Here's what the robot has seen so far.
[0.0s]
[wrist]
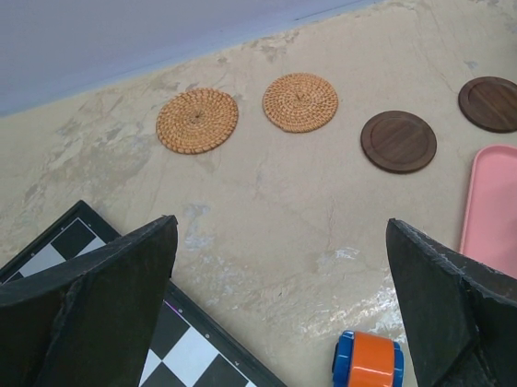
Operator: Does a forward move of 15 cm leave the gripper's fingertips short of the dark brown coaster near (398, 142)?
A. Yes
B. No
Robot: A.
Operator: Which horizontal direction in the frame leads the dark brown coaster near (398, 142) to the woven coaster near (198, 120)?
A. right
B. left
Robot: B.
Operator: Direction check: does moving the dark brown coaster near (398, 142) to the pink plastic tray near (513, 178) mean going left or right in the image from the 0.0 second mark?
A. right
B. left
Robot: A.
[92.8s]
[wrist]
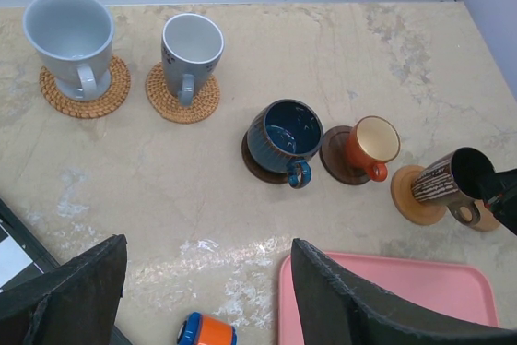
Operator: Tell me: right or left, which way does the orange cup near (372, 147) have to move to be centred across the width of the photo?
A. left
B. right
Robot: A.
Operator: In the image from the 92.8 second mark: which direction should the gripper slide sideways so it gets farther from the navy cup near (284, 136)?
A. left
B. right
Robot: A.
